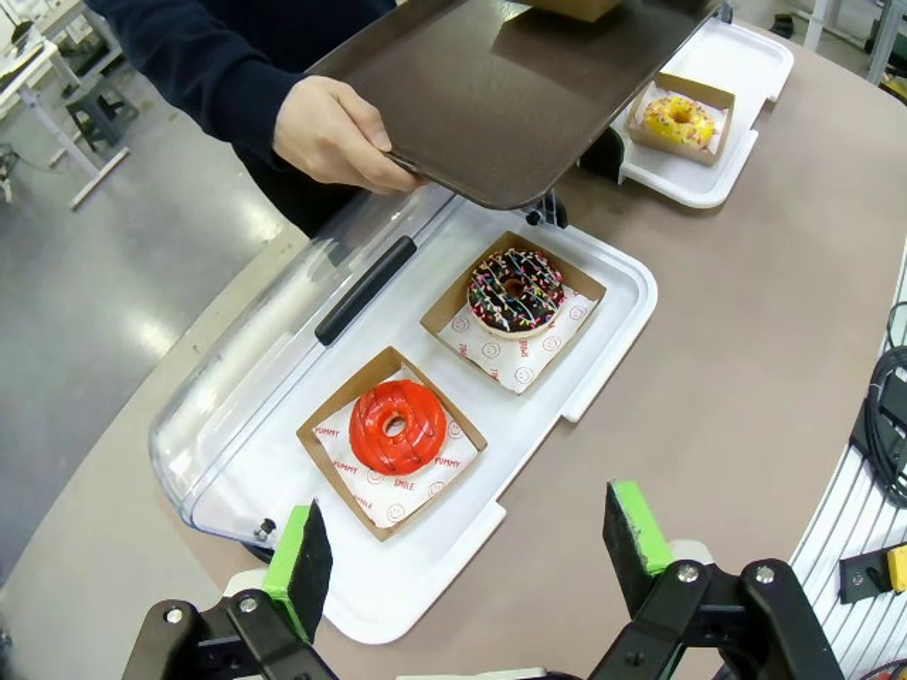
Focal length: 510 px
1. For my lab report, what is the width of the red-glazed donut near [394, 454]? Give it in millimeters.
I'd say 89 millimeters.
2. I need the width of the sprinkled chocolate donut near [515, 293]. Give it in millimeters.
About 90 millimeters.
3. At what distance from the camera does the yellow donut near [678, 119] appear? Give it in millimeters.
Maybe 576 millimeters.
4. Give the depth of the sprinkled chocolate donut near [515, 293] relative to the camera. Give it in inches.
Maybe 19.5 inches.
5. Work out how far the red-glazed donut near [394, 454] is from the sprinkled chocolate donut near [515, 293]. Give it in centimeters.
About 19.1 centimeters apart.
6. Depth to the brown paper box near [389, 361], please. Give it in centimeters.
It's 49.9 centimeters away.
